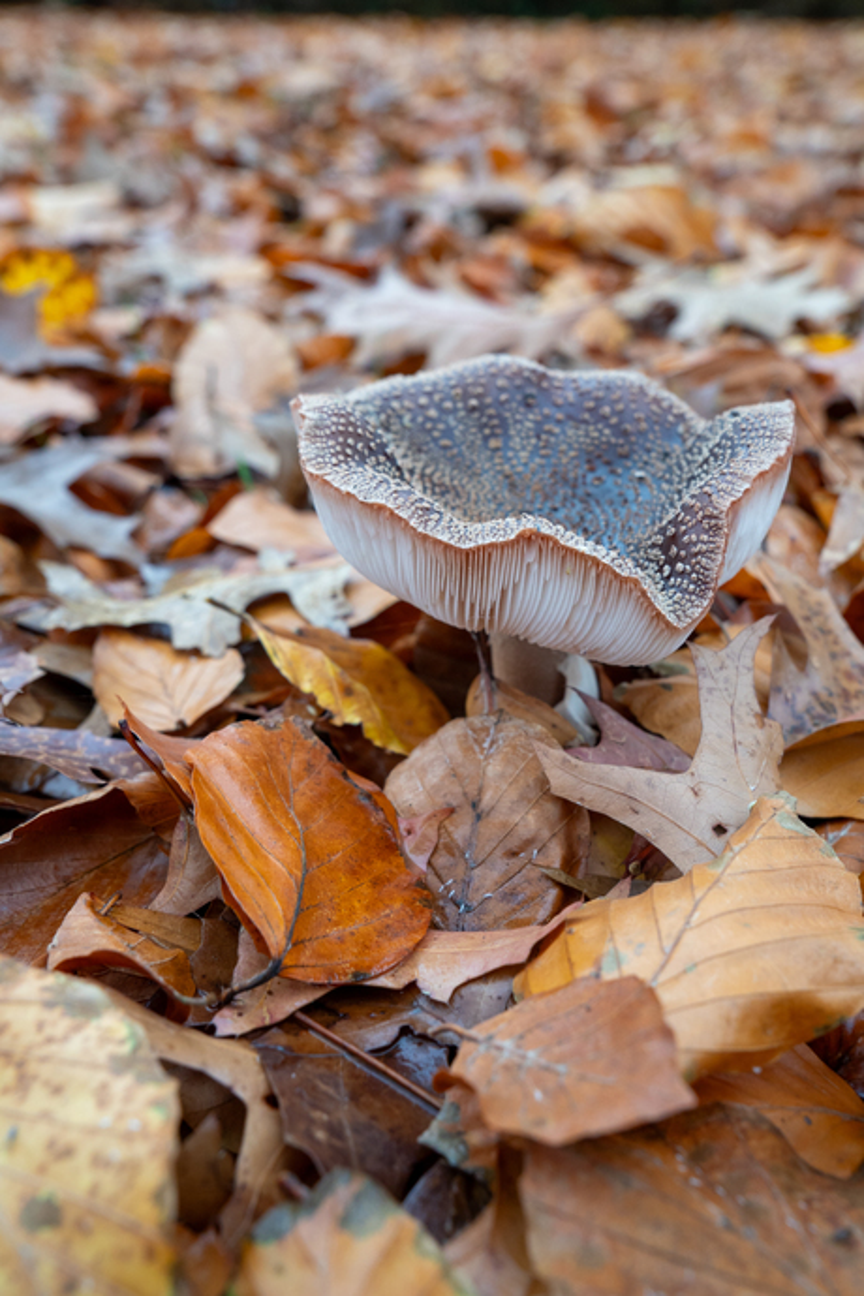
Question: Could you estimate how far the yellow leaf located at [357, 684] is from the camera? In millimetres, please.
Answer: Estimated at 271 millimetres.

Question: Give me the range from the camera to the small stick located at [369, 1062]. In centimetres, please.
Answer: The depth is 19.9 centimetres.

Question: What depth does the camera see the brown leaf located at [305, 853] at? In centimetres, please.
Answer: It's 22.0 centimetres away.

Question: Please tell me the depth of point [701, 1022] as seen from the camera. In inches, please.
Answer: 7.3 inches.

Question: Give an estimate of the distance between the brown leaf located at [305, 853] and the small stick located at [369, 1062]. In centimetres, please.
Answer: It's about 4.2 centimetres.

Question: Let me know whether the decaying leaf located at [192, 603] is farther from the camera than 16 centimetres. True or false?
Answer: true

